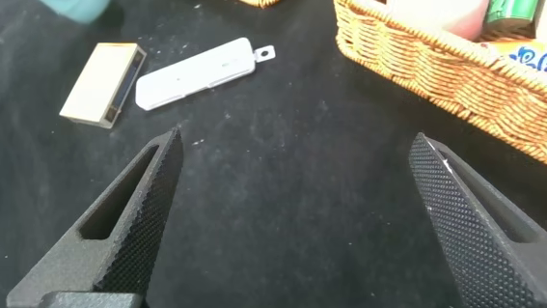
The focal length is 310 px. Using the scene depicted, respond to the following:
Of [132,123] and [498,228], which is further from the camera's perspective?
[132,123]

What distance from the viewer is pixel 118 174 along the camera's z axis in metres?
0.30

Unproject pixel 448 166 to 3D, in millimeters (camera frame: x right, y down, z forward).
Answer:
(57, 4, 103)

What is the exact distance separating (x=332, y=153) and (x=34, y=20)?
1.661ft

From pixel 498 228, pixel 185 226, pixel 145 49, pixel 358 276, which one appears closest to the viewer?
pixel 498 228

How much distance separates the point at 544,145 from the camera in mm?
185

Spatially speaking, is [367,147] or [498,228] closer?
[498,228]

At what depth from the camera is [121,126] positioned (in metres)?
0.32

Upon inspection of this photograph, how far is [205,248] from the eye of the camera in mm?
242

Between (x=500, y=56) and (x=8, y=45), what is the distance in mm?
605

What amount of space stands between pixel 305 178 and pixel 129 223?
0.562ft

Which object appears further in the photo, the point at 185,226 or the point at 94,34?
the point at 94,34

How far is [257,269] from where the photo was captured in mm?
224

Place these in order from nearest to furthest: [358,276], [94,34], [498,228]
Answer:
[498,228] → [358,276] → [94,34]

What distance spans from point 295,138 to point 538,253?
191 mm

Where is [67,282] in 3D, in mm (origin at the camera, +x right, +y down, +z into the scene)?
(-44, 27, 66)

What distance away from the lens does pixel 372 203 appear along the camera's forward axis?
21.8 centimetres

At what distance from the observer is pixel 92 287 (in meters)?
0.07

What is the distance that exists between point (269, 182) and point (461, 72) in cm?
15.0

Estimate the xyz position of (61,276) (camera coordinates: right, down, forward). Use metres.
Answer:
(-0.046, 0.027, 0.067)

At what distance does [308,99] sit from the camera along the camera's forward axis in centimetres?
26.8

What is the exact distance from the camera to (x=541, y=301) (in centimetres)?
6.5

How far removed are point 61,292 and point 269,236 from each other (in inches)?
6.89
